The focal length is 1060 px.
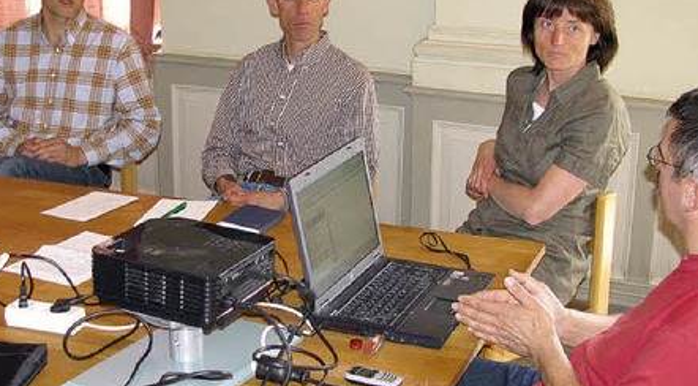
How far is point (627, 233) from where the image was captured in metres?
3.68

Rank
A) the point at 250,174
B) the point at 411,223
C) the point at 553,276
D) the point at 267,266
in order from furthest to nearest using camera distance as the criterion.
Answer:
1. the point at 411,223
2. the point at 250,174
3. the point at 553,276
4. the point at 267,266

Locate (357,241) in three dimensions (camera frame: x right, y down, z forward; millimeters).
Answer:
(17, 96, 2125)

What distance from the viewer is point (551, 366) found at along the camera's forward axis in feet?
5.59

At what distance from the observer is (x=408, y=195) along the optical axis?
4045mm

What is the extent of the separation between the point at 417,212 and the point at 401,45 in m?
0.62

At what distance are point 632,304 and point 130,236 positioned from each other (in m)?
2.42

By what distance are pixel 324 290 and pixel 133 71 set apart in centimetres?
174

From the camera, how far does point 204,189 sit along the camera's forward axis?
4416 millimetres

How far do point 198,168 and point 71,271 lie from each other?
87.3 inches

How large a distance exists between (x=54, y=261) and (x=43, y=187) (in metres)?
0.68

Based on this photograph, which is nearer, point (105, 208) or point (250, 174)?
point (105, 208)

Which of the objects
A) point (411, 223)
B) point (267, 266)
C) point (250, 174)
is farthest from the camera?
point (411, 223)

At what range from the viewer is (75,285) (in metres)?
2.13

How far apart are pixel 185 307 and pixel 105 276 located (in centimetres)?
16

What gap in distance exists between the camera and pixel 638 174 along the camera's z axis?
3.61 m

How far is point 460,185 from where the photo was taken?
12.6 ft

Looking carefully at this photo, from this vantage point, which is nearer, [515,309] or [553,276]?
[515,309]

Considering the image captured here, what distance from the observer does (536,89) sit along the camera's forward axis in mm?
2822

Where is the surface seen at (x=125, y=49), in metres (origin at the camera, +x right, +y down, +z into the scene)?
(-0.73, -0.47, 3.47)

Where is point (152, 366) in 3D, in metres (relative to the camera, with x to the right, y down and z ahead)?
(-0.32, 0.28, 1.73)

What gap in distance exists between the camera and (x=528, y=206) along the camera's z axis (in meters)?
2.64
